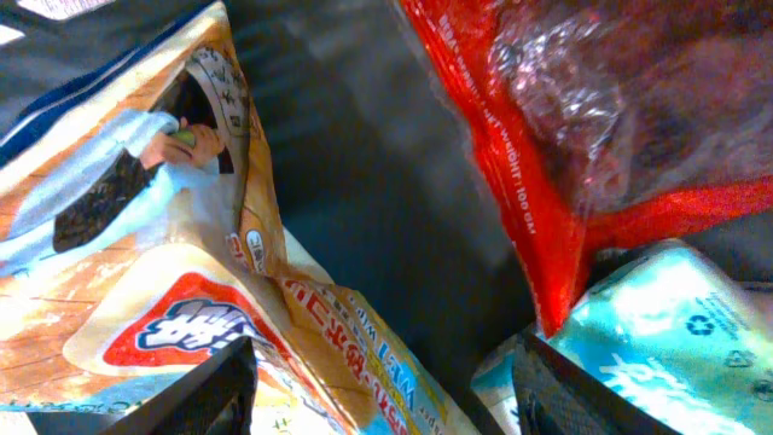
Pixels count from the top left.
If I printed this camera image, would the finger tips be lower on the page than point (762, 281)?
yes
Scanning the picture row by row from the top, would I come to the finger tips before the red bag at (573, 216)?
no
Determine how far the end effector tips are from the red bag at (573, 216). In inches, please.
~2.3 inches
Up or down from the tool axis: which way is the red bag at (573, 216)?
up
